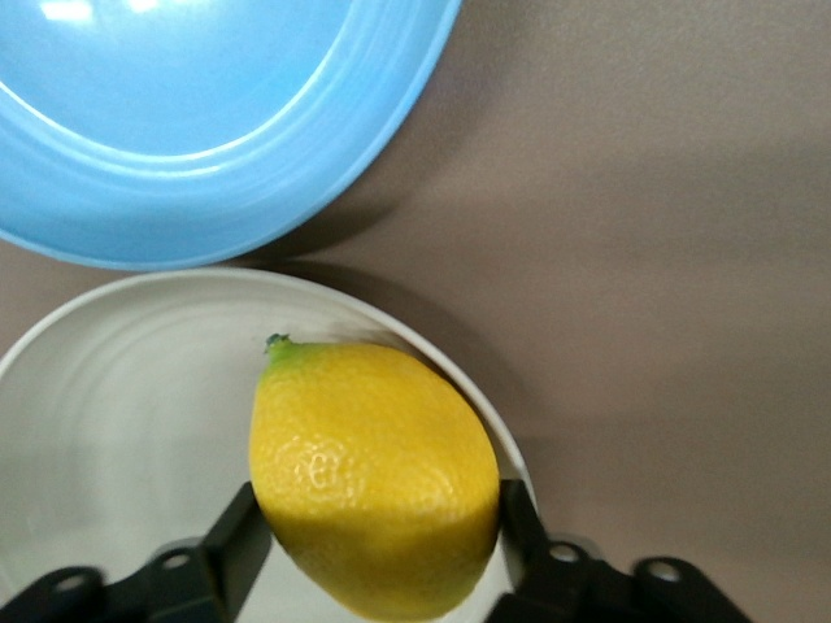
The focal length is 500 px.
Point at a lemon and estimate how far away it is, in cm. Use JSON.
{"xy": [373, 461], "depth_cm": 12.0}
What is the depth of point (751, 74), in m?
0.13
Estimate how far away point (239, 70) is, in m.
0.14
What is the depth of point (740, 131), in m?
0.13
